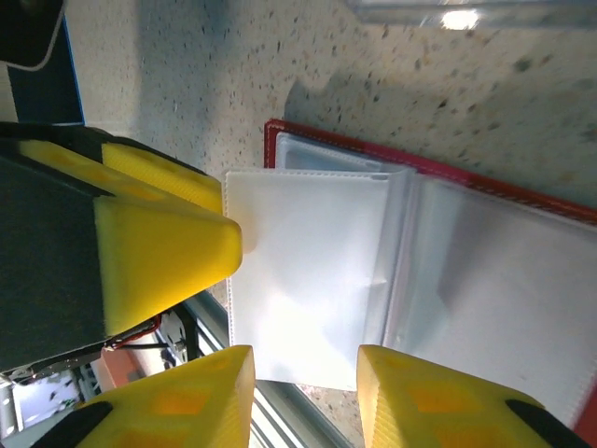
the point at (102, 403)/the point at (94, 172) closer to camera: point at (102, 403)
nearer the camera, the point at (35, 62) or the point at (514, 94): point at (514, 94)
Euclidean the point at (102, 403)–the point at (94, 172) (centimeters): 5.9
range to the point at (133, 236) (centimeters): 8.6
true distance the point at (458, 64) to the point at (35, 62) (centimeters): 13.5
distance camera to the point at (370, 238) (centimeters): 12.1
